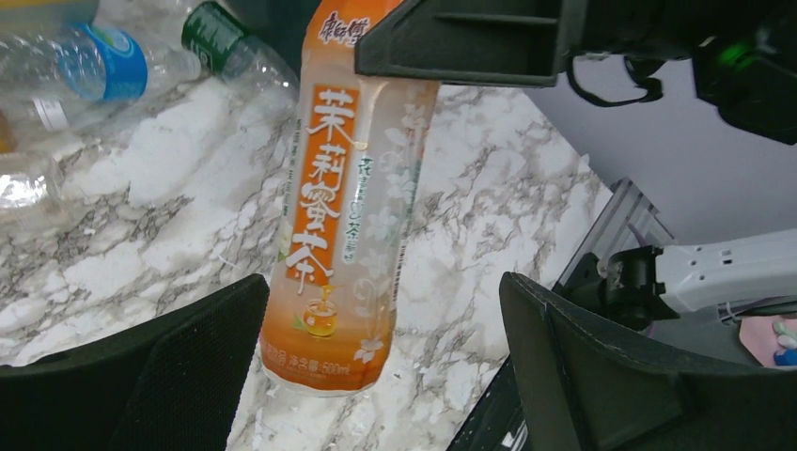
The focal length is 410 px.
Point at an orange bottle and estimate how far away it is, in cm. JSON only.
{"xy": [364, 113], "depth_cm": 16.6}
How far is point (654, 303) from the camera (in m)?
0.451
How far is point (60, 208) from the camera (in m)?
0.347
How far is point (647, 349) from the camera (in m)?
0.079
